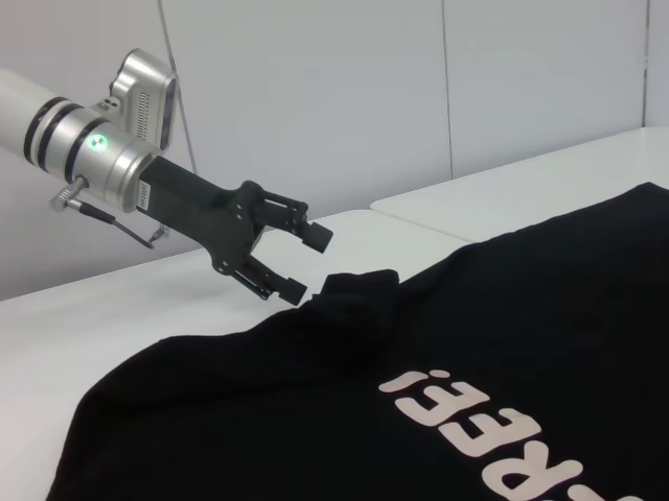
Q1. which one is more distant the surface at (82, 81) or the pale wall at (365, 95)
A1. The pale wall at (365, 95).

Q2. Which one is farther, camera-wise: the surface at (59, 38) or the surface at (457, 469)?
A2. The surface at (59, 38).

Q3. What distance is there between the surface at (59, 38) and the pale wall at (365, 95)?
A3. Approx. 0.392 m.

